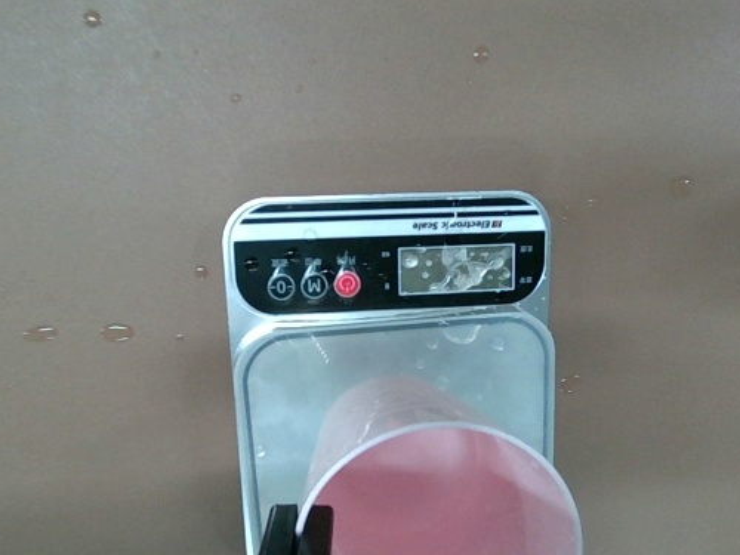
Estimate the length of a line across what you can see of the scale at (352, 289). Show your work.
True size ≈ 14.1 cm
Edge pixels: (234, 379), (552, 361)
Apparent size = √((552 − 234)² + (379 − 361)²) = 319 px
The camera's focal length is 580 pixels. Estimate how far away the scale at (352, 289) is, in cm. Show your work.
Distance from the camera = focal length × true size ÷ apparent size = 580 × 14.1 ÷ 319 = 25.6 cm
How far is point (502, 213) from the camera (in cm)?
25.4
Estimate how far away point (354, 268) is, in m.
0.249
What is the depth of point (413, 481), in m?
0.241
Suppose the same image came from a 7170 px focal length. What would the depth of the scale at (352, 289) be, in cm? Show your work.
Distance from the camera = focal length × true size ÷ apparent size = 7170 × 14.1 ÷ 319 = 316.9 cm
